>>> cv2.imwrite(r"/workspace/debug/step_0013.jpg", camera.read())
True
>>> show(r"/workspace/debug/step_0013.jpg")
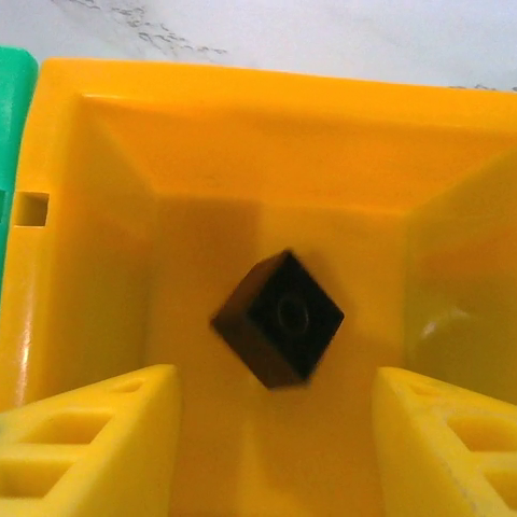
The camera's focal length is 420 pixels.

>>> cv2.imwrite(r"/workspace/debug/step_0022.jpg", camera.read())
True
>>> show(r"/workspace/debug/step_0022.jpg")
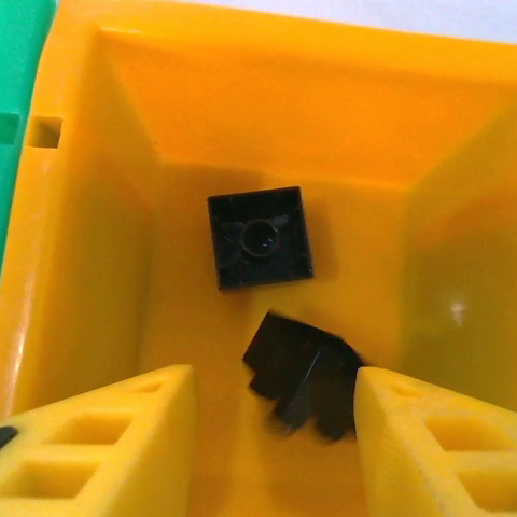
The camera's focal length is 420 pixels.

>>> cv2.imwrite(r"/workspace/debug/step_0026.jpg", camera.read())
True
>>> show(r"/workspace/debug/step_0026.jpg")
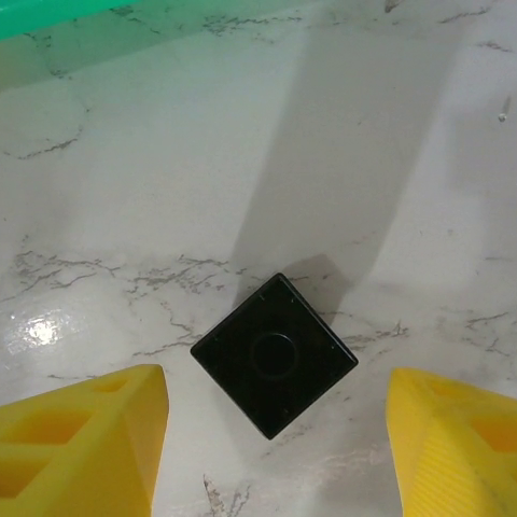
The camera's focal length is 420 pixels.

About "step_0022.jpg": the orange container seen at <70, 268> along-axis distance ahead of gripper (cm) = 1.0
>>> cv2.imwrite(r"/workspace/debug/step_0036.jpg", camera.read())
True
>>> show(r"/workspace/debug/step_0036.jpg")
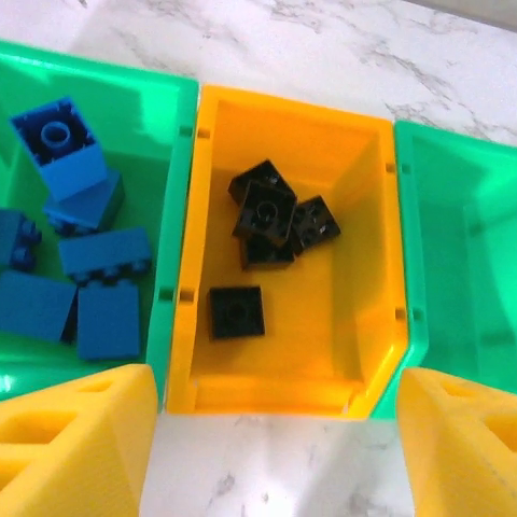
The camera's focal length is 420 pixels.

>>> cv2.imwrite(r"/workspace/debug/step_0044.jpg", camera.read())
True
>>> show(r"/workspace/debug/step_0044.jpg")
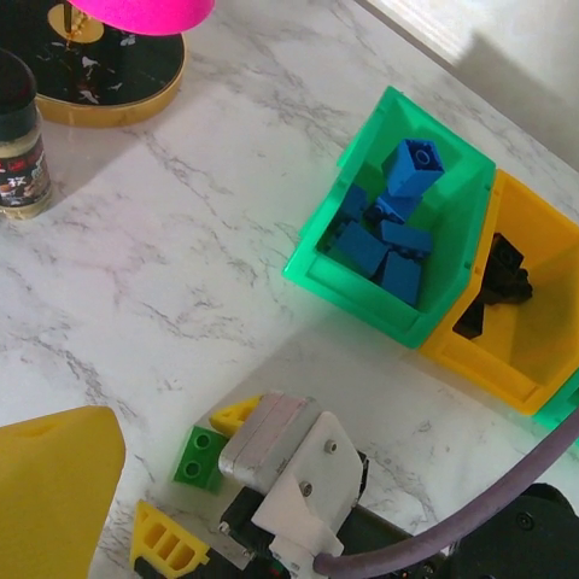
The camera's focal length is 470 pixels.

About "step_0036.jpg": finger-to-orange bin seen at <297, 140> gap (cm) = 20.5
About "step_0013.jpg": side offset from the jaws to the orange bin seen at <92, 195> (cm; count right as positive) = -4.5
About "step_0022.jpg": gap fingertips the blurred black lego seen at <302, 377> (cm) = 3.6
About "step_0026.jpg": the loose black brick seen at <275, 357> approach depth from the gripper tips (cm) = 1.6
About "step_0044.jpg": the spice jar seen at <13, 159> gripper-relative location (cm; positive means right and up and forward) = (-18.5, +1.0, +17.9)
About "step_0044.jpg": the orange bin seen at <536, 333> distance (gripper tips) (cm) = 37.8
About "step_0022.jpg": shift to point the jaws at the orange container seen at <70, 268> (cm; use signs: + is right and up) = (-4.6, +2.5)
